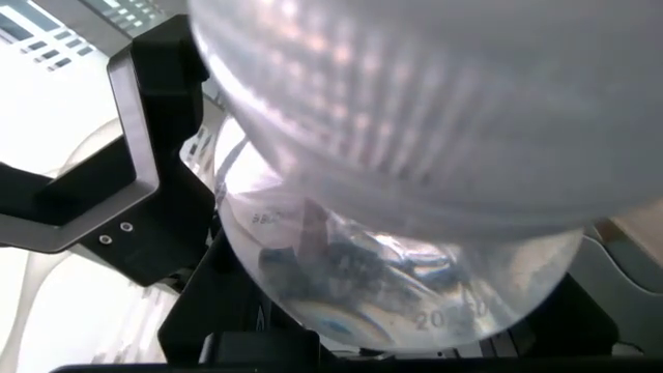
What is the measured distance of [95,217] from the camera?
231 mm

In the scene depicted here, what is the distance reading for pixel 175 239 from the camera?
0.254 m

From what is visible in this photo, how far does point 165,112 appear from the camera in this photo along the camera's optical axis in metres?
0.198

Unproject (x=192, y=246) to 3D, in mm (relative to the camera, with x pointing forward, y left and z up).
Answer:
(261, 107, -47)

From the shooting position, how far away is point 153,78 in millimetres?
175

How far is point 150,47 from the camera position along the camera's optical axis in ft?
0.513

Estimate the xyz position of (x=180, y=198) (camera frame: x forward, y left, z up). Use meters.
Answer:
(0.249, 0.111, -0.010)

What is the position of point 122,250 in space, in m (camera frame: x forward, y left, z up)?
(0.253, 0.157, -0.049)

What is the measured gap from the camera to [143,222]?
242mm

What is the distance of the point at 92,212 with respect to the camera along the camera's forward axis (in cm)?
23.1

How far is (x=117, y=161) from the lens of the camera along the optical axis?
0.730 feet

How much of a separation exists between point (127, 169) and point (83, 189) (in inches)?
1.51

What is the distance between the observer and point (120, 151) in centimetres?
22.0
